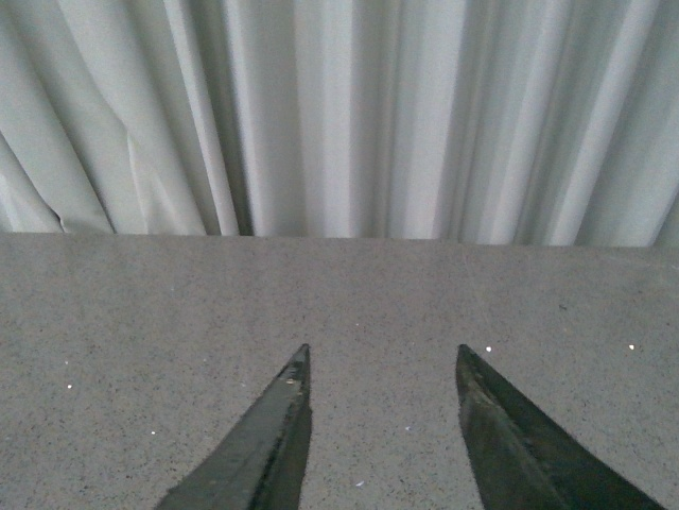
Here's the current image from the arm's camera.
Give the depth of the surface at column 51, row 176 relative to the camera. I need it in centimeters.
~63.0 cm
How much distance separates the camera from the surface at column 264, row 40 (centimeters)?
~55.0 cm
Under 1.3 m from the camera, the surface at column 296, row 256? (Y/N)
Y
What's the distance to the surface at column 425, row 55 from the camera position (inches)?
~21.8 in
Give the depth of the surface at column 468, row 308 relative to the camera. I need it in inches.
~20.8 in
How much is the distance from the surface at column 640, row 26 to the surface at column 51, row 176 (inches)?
~32.0 in
